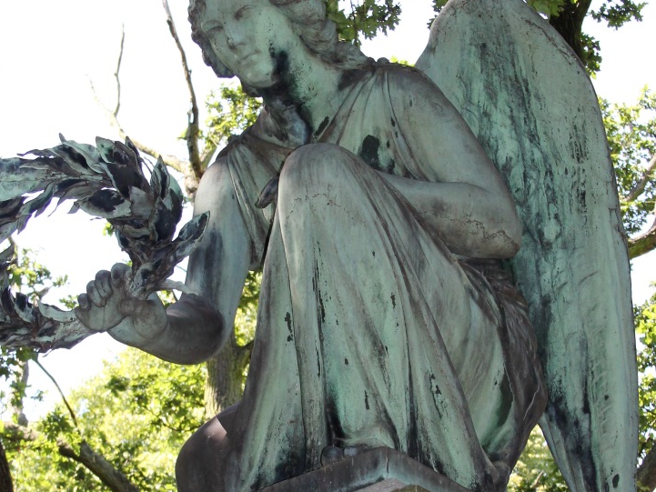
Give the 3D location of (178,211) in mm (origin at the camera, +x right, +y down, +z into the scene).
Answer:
(-357, -83, 3161)

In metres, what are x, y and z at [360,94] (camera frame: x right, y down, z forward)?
(0.09, -0.43, 3.77)

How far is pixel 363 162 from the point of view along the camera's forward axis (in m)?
3.22

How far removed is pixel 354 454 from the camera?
294cm

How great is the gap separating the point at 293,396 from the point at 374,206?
1.64 ft

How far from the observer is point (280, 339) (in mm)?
3227

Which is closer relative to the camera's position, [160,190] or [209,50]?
[160,190]

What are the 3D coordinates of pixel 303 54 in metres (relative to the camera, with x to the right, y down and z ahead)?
(-0.07, -0.55, 3.78)

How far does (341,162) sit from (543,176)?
3.18 feet

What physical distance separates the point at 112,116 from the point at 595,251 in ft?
43.3

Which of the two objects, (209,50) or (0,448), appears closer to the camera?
(209,50)

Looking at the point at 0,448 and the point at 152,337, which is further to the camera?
the point at 0,448

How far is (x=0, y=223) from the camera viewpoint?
306cm

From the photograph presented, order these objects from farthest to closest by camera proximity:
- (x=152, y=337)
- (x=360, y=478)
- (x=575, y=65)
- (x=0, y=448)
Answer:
(x=0, y=448), (x=575, y=65), (x=152, y=337), (x=360, y=478)

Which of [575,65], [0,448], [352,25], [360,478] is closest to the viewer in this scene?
[360,478]

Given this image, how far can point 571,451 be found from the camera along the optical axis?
365 cm

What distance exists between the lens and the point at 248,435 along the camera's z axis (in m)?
3.23

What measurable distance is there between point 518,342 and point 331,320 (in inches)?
28.1

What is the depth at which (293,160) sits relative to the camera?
10.4 ft

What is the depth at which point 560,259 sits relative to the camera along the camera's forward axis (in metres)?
3.82

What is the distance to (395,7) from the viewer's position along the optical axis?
32.8ft

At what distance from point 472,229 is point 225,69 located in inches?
34.6

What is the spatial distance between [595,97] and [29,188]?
1.78 metres
